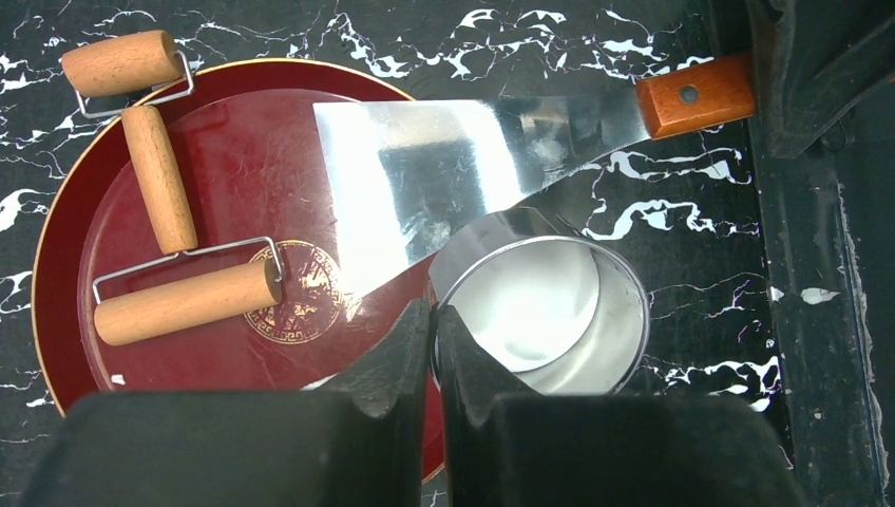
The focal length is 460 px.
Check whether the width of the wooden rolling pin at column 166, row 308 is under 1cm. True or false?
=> False.
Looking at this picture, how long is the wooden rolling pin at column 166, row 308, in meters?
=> Best guess, 0.107m.
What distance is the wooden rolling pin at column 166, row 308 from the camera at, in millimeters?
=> Estimated at 274mm.
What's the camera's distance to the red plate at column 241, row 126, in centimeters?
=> 31.1cm, roughly.
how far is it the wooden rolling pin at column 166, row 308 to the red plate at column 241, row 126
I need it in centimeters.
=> It comes to 13.0cm.
